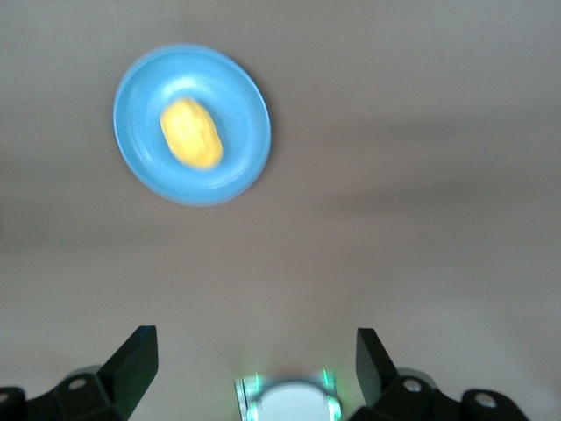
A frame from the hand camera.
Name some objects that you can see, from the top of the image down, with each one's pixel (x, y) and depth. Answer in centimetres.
1. blue plate: [164, 75]; 41.9 cm
2. yellow potato: [188, 130]; 40.9 cm

